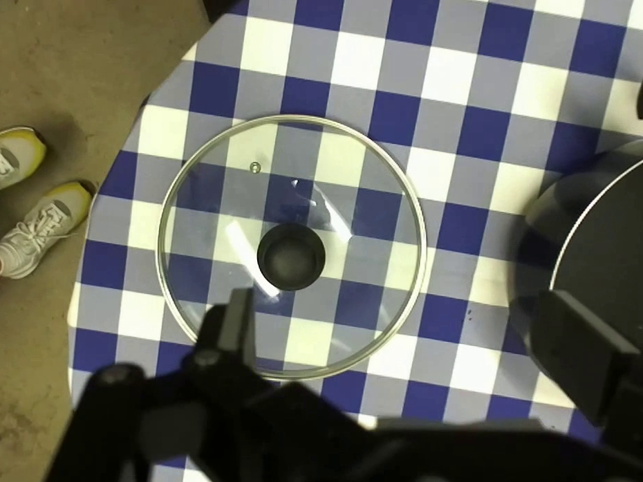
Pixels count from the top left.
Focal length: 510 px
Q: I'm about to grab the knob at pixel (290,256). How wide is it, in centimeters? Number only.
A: 5.6
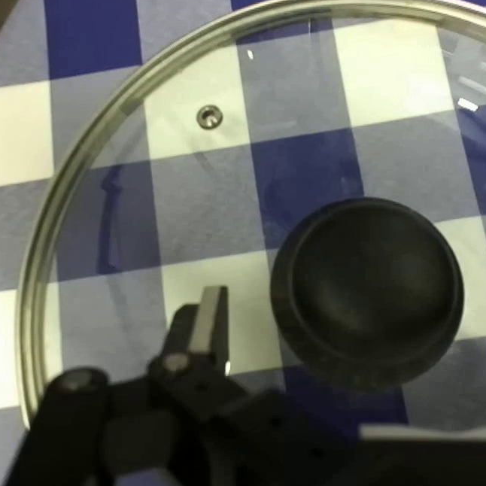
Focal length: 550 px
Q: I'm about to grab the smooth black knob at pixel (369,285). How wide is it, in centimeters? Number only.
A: 5.4
